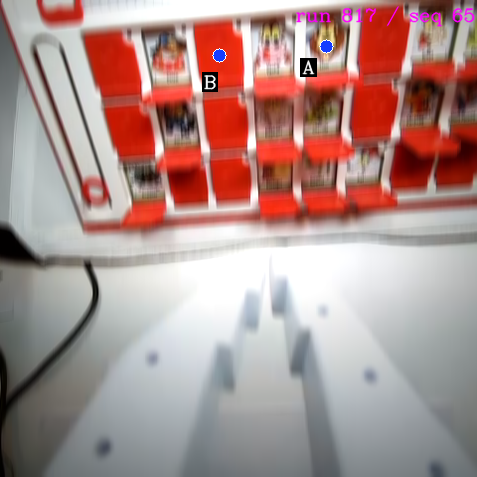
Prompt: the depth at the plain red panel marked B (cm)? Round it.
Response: 21 centimetres

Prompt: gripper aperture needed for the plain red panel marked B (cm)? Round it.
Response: 3 centimetres

